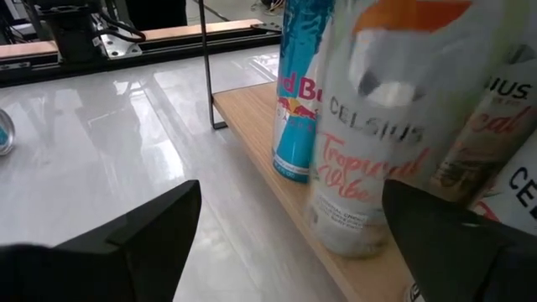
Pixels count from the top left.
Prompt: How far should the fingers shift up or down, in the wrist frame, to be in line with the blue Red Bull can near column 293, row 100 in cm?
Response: 2.6 cm up

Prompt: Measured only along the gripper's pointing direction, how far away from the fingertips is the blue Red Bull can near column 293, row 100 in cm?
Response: 6.9 cm

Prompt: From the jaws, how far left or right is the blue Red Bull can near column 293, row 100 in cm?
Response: 0.5 cm to the right

